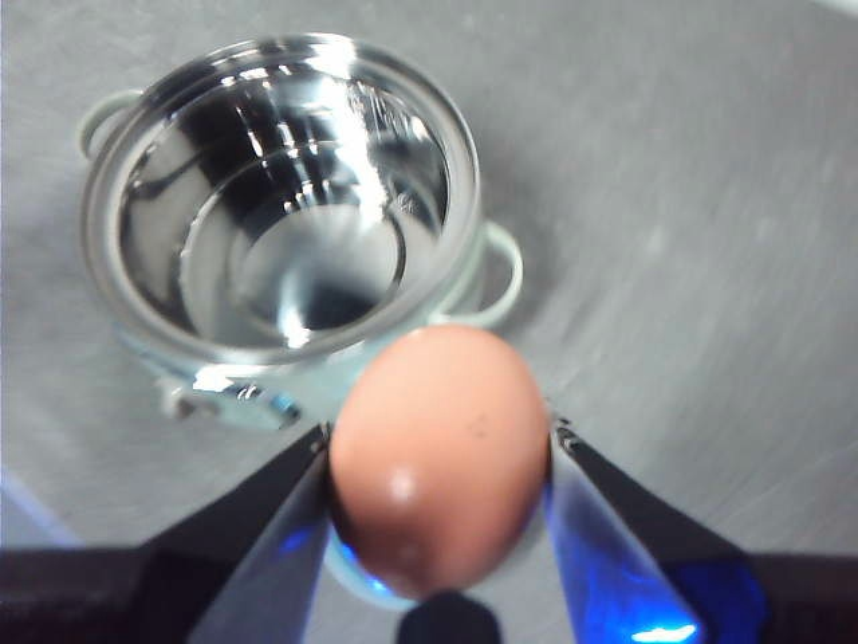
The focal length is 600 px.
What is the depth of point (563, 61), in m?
0.56
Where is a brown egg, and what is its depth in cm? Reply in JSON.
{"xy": [439, 442], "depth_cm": 10.6}
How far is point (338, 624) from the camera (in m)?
0.39
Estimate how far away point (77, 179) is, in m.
0.52
